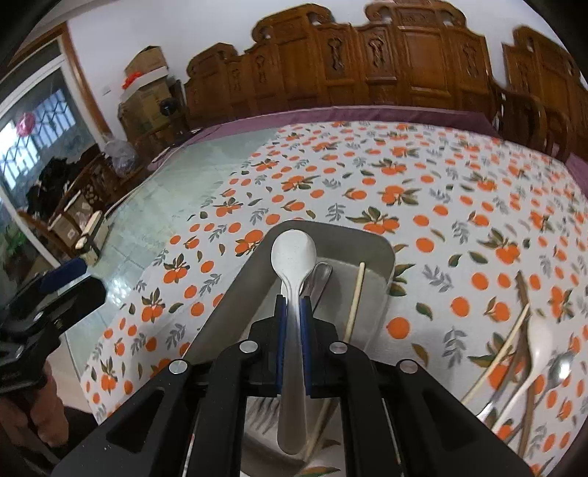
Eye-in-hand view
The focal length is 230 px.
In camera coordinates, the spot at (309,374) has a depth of 7.0 cm.
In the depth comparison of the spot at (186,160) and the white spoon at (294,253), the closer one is the white spoon at (294,253).
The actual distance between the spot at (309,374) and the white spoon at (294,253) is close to 8.5 cm.
